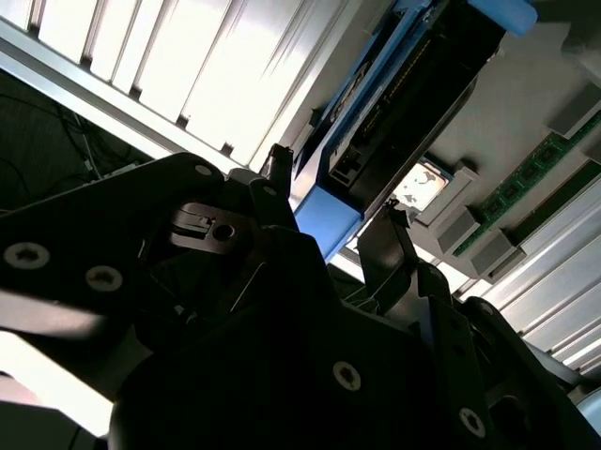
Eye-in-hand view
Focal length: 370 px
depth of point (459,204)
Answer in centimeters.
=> 28.4 cm.
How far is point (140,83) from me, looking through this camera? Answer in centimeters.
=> 27.2 cm.
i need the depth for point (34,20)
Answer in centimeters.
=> 25.7 cm.
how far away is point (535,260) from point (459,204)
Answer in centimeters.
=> 9.0 cm.
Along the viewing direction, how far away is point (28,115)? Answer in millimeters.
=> 1147 mm.
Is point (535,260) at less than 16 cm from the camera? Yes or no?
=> No.
